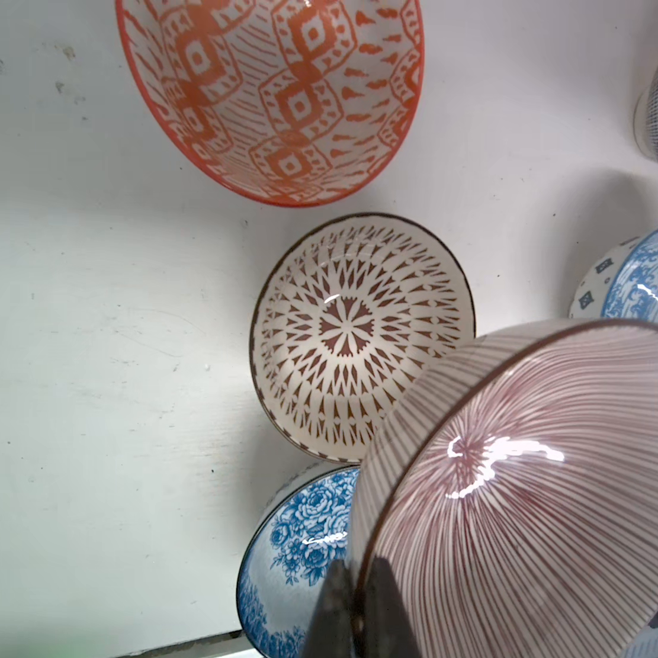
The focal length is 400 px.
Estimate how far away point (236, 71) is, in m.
0.191
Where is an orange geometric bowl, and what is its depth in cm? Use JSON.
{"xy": [281, 87], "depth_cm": 20.0}
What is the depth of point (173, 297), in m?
0.211
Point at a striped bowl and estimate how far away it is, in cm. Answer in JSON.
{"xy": [533, 490], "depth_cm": 15.4}
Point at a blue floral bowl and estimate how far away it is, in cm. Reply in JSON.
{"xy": [297, 543], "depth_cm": 25.1}
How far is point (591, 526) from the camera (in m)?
0.143
